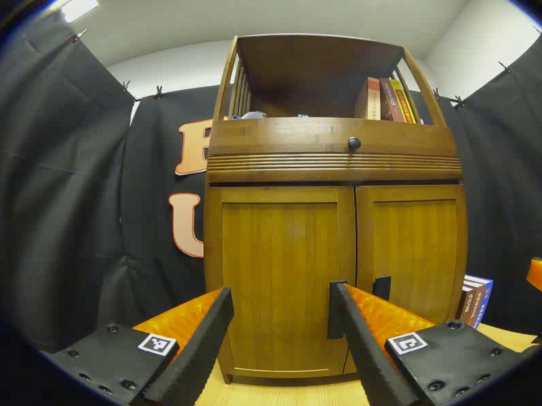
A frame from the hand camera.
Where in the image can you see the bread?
I don't see any bread in this image.
